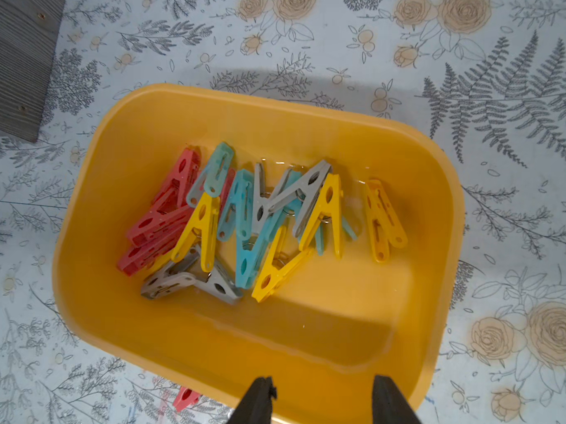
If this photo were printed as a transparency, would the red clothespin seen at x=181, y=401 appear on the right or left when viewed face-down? right
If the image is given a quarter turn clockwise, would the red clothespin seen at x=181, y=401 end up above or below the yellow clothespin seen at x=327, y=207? above
